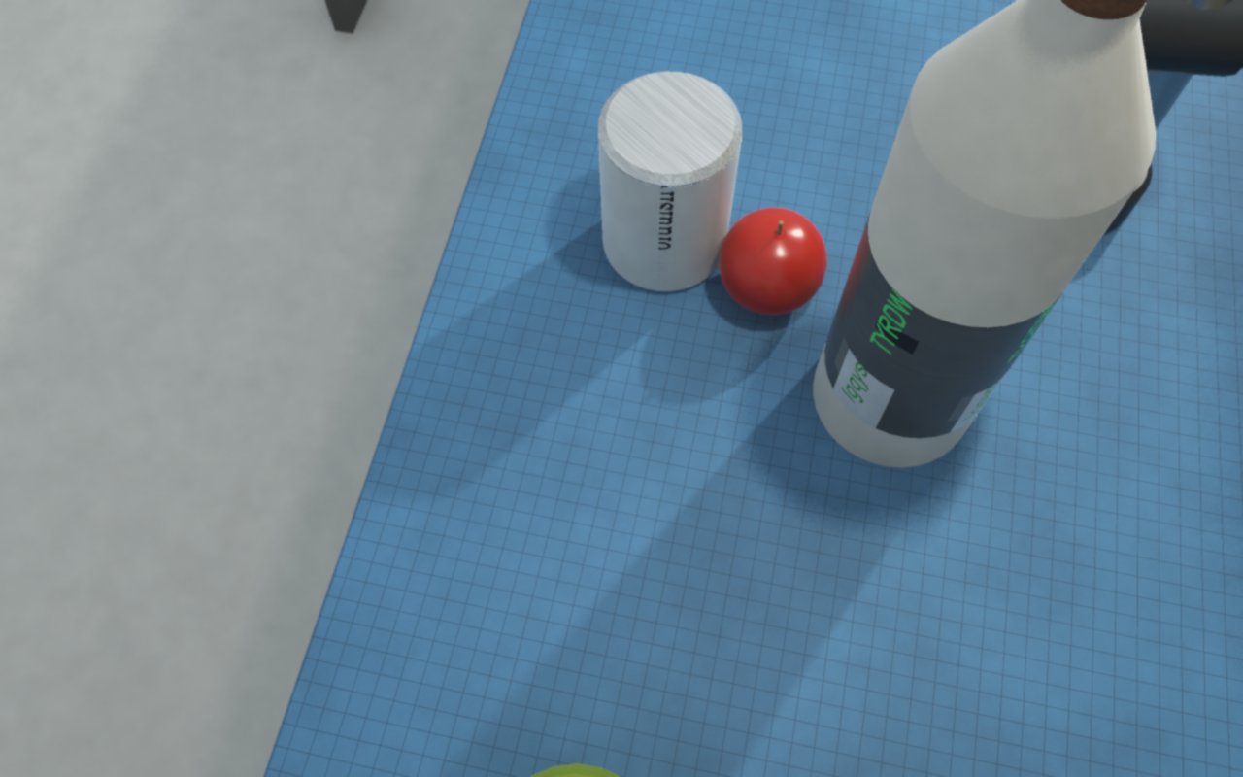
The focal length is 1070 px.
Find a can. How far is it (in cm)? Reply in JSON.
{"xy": [667, 178], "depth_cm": 53.1}
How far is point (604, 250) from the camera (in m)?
0.64
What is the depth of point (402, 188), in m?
1.82
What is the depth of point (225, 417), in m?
1.64
